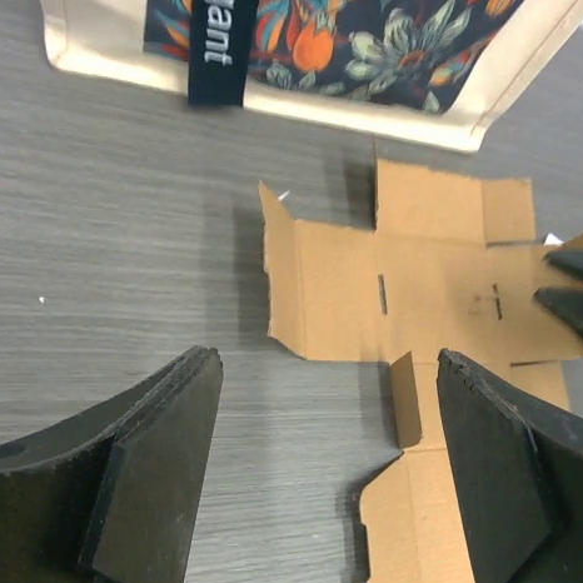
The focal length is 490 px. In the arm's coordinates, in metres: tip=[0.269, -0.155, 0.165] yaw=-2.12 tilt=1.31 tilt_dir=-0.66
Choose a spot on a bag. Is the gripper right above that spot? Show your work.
Bag: pixel (425, 71)
Going straight down, the gripper lands at: (224, 433)
Gap right in the image ≈ 0.103 m
Gap up in the image ≈ 0.244 m
Image right, in the arm's axes = (cos(yaw), sin(yaw)) = (cos(-2.12), sin(-2.12)) = (-0.522, -0.853)
Image up, in the arm's axes = (-sin(yaw), cos(yaw)) = (0.853, -0.522)
Move = gap right × image right + gap up × image up = 0.103 × (-0.522, -0.853) + 0.244 × (0.853, -0.522) = (0.154, -0.215) m
Goal = tip + move = (0.269, -0.155) + (0.154, -0.215) = (0.423, -0.370) m
Distance to move = √(0.154² + (-0.215)²) = 0.264 m
Lined up (within 0.02 m)? 0.264 ≥ 0.02, so no
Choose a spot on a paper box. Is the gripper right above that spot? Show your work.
Paper box: pixel (447, 272)
Going straight down, the gripper lands at: (224, 433)
Gap right in the image ≈ 0.161 m
Gap up in the image ≈ 0.133 m
Image right, in the arm's axes = (cos(yaw), sin(yaw)) = (cos(-2.12), sin(-2.12)) = (-0.522, -0.853)
Image up, in the arm's axes = (-sin(yaw), cos(yaw)) = (0.853, -0.522)
Move = gap right × image right + gap up × image up = 0.161 × (-0.522, -0.853) + 0.133 × (0.853, -0.522) = (0.029, -0.207) m
Goal = tip + move = (0.269, -0.155) + (0.029, -0.207) = (0.298, -0.362) m
Distance to move = √(0.029² + (-0.207)²) = 0.209 m
Lined up (within 0.02 m)? 0.209 ≥ 0.02, so no
